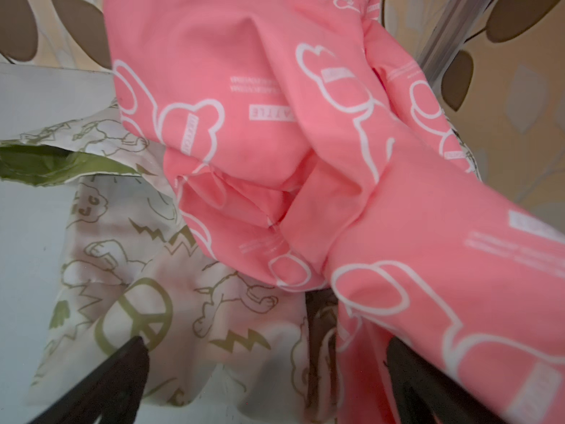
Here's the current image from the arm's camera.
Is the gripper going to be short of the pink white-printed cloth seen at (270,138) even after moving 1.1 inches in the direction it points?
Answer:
Yes
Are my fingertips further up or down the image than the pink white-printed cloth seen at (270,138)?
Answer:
Down
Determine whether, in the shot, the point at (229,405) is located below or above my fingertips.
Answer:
Below
